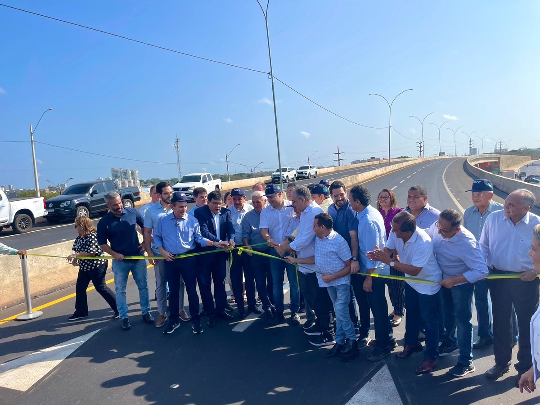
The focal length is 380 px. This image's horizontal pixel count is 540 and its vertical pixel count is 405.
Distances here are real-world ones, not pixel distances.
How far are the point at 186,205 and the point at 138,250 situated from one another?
104 centimetres

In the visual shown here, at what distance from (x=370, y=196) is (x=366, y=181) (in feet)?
112

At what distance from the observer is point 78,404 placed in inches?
149

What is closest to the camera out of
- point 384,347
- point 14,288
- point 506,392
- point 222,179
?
point 506,392

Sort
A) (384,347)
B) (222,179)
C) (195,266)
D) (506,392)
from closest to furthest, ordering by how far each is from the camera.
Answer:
(506,392) → (384,347) → (195,266) → (222,179)

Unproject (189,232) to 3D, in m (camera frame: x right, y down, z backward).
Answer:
(-1.21, 0.46, -5.69)

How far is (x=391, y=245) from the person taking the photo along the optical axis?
166 inches

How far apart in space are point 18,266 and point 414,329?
22.8 ft

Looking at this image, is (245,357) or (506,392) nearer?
(506,392)

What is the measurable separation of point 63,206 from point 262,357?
17.7 meters

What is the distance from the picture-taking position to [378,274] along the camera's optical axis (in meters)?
4.45

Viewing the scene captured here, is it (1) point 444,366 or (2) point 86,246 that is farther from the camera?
(2) point 86,246

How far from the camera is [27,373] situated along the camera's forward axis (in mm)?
4414

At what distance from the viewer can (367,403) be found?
11.6 ft

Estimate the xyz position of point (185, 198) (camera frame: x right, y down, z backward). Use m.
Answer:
(-1.28, -0.06, -5.71)

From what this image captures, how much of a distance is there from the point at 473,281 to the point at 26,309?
703cm

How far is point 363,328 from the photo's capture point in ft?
15.7

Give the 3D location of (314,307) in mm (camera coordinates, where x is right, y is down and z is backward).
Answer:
(585, 1367, -4918)

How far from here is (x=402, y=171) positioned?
160 ft

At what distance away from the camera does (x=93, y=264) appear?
5980mm

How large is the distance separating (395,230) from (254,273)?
2.69 metres

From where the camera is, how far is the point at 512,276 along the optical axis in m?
3.72

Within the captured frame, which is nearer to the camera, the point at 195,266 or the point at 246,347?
the point at 246,347
